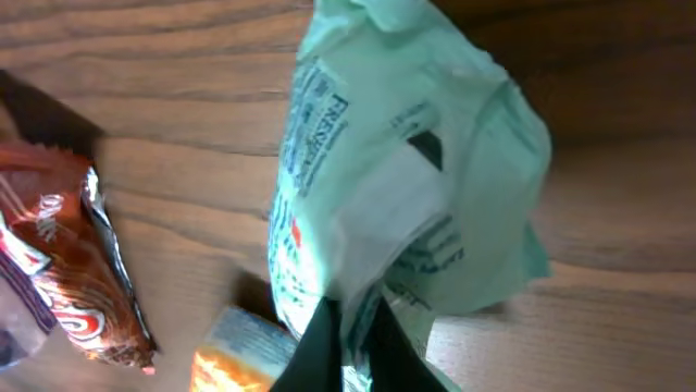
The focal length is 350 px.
[request] which way should the red snack packet at (x=57, y=243) move sideways to be horizontally centered in the image? one word please.
[reply] right
[request] which way does the red snack packet at (x=57, y=243) need to move to get to the teal packet at (x=417, y=146)? left or right?
[reply] right
[request] Which way in the image should the gripper move, vertically, to close in on the teal packet at (x=417, y=146)? Reply with up or down.
[reply] up
[request] Suppose the teal packet at (x=417, y=146) doesn't move. Would the red snack packet at (x=57, y=243) have to travel farther from the camera or closer to the camera to reach it?
[reply] closer
[request] Ignoring left and right, is the red snack packet at (x=57, y=243) up or down from the teal packet at (x=417, y=146) in the picture?
[reply] down
